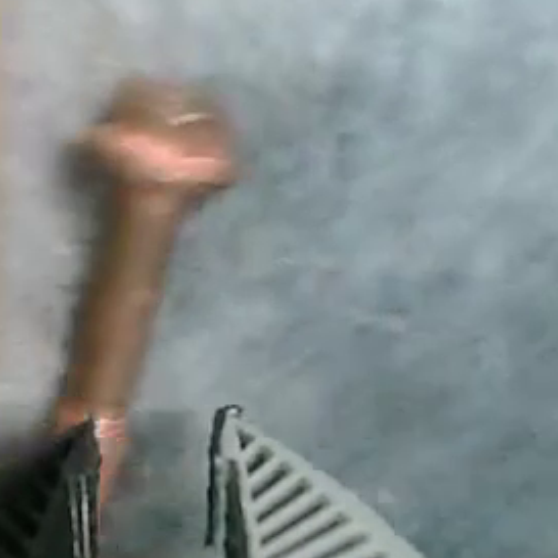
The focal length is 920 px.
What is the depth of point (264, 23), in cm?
12.6
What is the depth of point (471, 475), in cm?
14.4
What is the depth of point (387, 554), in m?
0.096
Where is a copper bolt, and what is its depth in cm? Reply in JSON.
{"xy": [160, 137], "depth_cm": 12.1}
